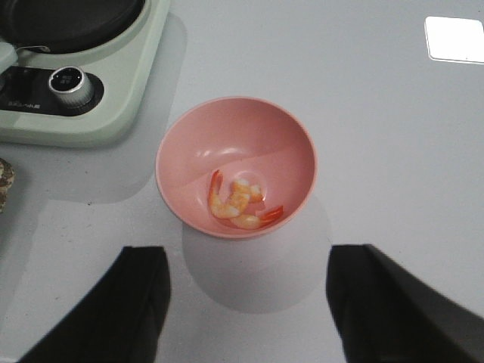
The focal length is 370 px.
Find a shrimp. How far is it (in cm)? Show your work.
Location: (244, 221)
Edges: (235, 224), (281, 214)
Size in the image = sqrt((281 - 235)^2 + (224 - 214)^2) = 47 px
Actual size ≈ 4.1 cm
Distance from the camera = focal length * actual size / size in the image = 370 * 4.1 / 47 = 32.3 cm
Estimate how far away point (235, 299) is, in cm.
31.3
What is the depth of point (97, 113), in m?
0.332
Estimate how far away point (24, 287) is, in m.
0.320
